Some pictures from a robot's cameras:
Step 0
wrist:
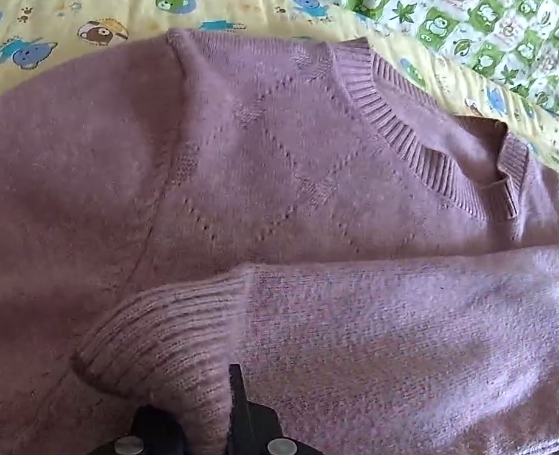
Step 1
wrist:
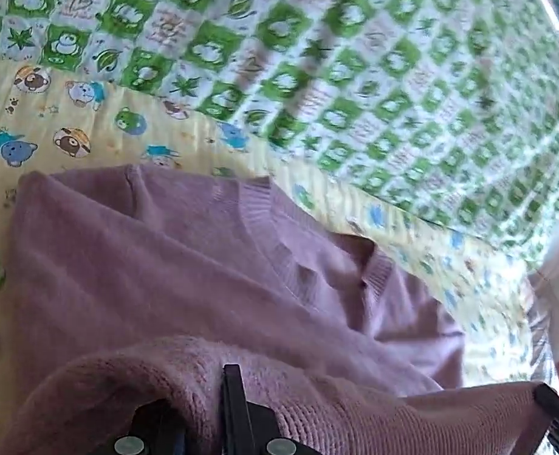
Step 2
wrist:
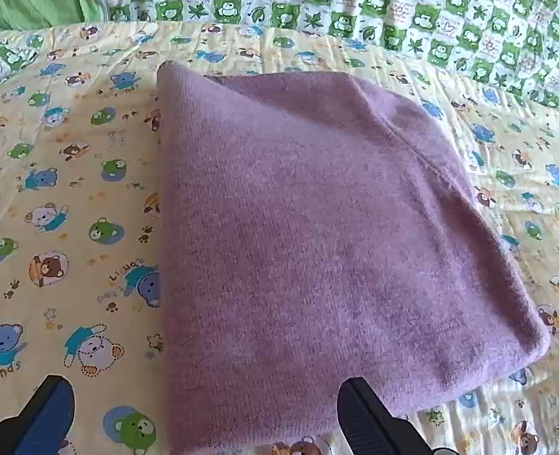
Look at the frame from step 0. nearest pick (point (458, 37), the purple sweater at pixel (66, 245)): the purple sweater at pixel (66, 245)
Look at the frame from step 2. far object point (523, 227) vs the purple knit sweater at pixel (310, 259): point (523, 227)
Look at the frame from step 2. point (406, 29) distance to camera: 48.9 centimetres
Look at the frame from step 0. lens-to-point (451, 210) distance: 23.1 centimetres
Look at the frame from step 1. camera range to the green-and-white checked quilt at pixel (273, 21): 31.0 centimetres
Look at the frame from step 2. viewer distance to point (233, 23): 49.4 centimetres
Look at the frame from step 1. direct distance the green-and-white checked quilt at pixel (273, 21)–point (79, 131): 19.8 centimetres
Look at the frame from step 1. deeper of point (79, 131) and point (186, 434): point (79, 131)
